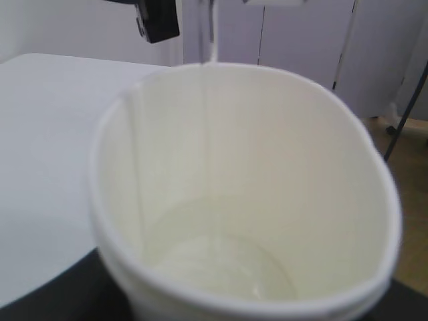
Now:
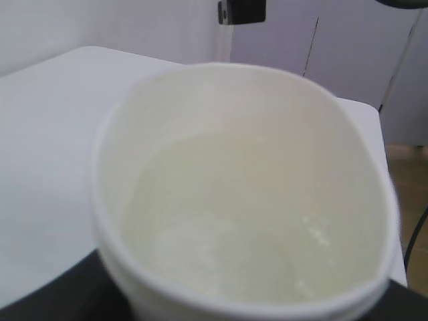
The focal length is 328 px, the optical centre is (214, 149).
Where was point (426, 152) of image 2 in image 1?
[381, 121]
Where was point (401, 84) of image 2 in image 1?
[351, 60]
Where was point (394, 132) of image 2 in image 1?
[350, 107]
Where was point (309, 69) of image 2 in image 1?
[263, 55]
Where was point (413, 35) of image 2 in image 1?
[356, 11]
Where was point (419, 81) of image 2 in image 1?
[367, 55]
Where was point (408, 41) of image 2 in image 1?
[353, 18]
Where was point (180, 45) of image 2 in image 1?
[129, 43]
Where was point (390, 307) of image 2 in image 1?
on the gripper
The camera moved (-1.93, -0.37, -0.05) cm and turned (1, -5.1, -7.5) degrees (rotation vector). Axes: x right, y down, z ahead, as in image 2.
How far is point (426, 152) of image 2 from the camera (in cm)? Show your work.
Match in image 1: (381, 121)
Lens distortion: small
Without the rotation = (381, 121) rotated by (-1, 5.1, 7.5) degrees = (421, 151)
Disparity in x = 421 - 426 = -5 px, too small to triangulate
Depth by eye ≈ 202.0 cm
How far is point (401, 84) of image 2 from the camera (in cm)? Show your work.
Match in image 1: (351, 60)
Lens distortion: small
Without the rotation = (351, 60) rotated by (-1, 5.1, 7.5) degrees = (397, 84)
Disparity in x = 397 - 401 = -4 px, too small to triangulate
Depth by eye ≈ 175.3 cm
